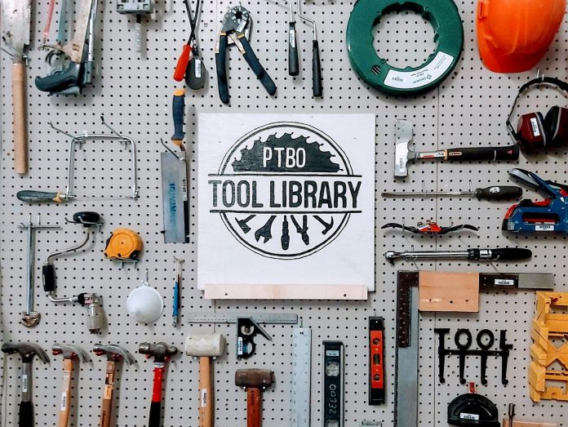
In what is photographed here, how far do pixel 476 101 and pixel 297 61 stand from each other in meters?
0.59

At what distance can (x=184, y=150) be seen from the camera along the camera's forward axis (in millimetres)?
1340

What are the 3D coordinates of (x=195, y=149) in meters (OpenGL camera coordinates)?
(-0.29, 0.21, -1.35)

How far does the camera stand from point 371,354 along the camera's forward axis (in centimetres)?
133

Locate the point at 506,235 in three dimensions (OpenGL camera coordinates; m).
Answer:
(0.72, -0.07, -1.33)

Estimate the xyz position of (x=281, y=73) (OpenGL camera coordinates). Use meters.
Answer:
(-0.01, 0.45, -1.33)

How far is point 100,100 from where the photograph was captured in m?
1.35

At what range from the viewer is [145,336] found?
1366 mm

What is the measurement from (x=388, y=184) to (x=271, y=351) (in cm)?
67

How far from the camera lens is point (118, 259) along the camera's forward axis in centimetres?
134

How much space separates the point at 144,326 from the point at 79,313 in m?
0.22

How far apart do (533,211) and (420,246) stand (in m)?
0.35

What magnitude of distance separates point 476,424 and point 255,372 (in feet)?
2.37

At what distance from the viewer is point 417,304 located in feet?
4.34

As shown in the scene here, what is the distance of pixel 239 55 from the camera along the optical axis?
1.33 meters

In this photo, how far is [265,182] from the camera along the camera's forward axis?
1.34m

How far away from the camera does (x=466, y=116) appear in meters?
1.33

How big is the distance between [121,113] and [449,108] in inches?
42.1
